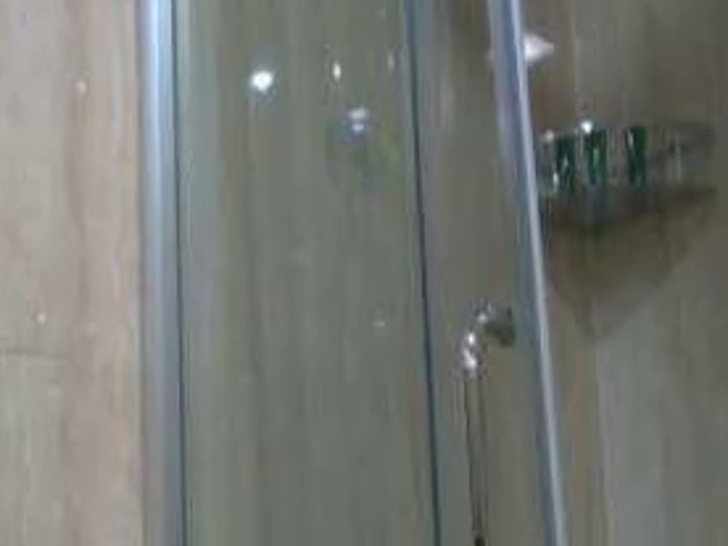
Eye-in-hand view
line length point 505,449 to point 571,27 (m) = 1.06
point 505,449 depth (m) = 0.61
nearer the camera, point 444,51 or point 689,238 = point 444,51
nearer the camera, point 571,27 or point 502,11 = point 502,11
